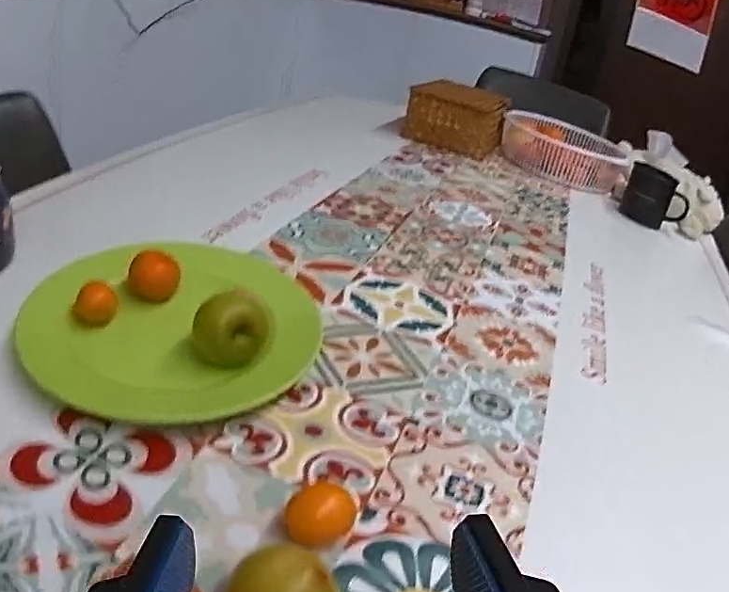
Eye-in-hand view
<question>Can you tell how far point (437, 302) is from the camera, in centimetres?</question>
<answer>51.8 centimetres, roughly.</answer>
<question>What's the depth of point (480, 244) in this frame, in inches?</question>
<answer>Roughly 25.8 inches from the viewpoint.</answer>
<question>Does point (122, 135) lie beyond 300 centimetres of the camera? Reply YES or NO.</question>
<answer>NO</answer>
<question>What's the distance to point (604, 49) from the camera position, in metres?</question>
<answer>I'd say 2.121 metres.</answer>
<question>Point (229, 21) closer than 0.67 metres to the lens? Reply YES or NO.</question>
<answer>NO</answer>
